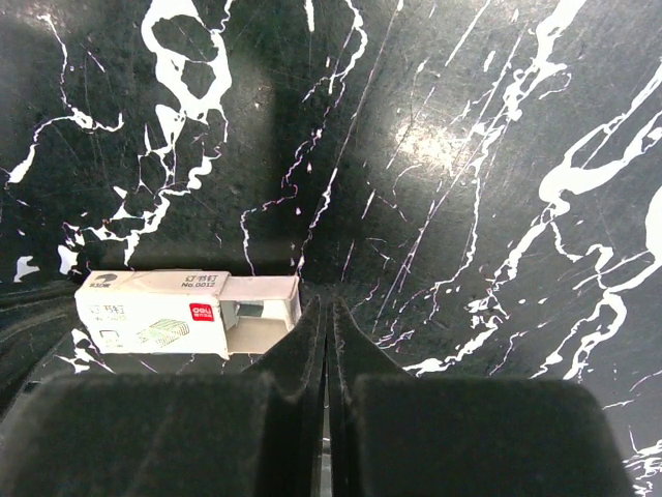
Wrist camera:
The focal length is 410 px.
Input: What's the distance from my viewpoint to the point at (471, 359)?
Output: 188mm
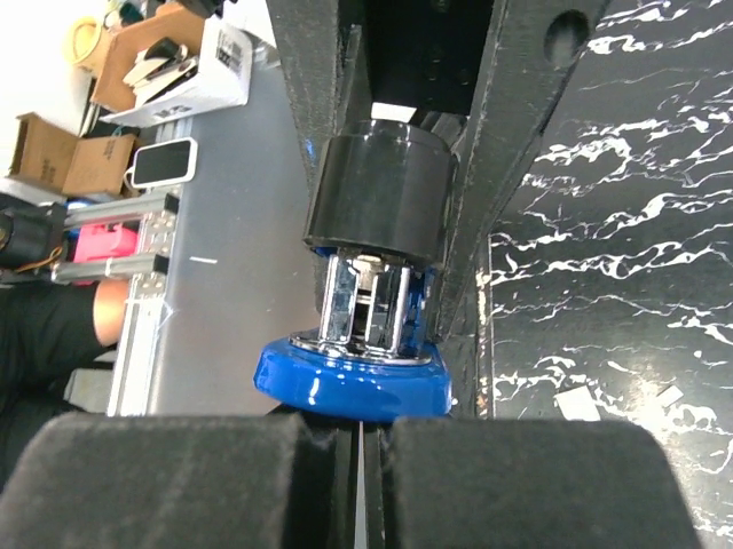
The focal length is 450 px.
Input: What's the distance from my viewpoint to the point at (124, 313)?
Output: 771mm
